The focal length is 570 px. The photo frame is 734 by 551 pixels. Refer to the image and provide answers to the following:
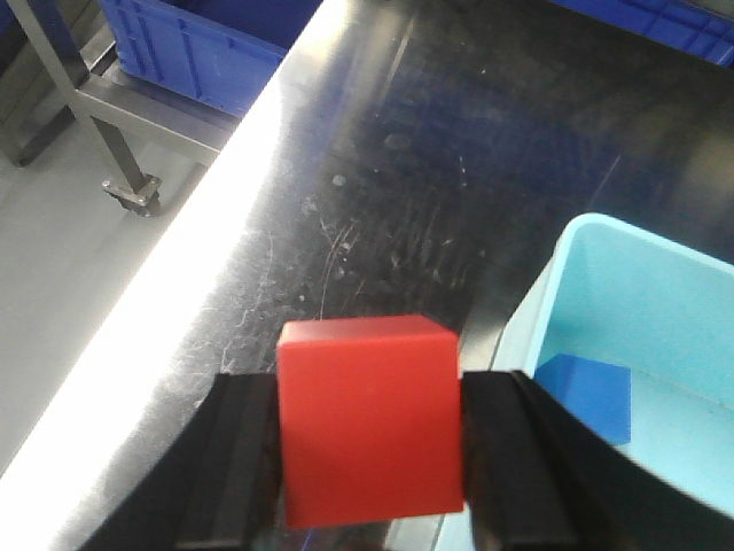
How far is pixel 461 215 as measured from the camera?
318 mm

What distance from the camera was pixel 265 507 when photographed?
8.8 cm

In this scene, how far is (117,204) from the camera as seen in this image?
1100 millimetres

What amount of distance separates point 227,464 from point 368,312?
206mm

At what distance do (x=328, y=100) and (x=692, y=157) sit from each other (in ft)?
0.737

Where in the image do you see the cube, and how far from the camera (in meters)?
[369, 425], 0.103 meters

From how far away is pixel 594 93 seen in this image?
364 millimetres

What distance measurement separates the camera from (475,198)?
32.4 centimetres

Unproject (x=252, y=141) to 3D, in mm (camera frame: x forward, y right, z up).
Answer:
(331, -66, 66)

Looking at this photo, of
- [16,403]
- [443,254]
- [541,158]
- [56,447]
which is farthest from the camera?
[16,403]

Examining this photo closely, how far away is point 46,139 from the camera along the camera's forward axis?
3.732 ft

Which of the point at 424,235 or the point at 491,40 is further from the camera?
the point at 491,40

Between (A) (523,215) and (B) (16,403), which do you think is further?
(B) (16,403)

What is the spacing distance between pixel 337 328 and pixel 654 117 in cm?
32.5

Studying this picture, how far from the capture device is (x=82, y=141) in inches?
45.20

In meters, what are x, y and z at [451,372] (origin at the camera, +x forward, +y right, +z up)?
(0.104, 0.016, -0.022)

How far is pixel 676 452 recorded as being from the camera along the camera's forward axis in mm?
297

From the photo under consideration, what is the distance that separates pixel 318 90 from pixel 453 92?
0.085 meters
